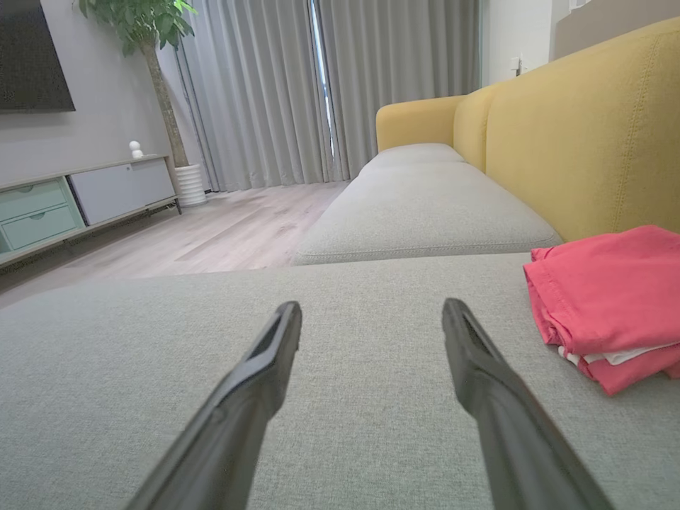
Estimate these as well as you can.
Where in the image do you see a TV cabinet, and how far from the camera (in m)? Write 'null' for anything that's not in the picture.
Answer:
x=34, y=213, 1.95m
How far apart are the spot at pixel x=234, y=307 and the potted plant at x=146, y=29 in real space, point to point? Write 'null' for anything that's not in the picture.
Answer:
3.53m
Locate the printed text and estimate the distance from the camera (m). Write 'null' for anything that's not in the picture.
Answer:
null
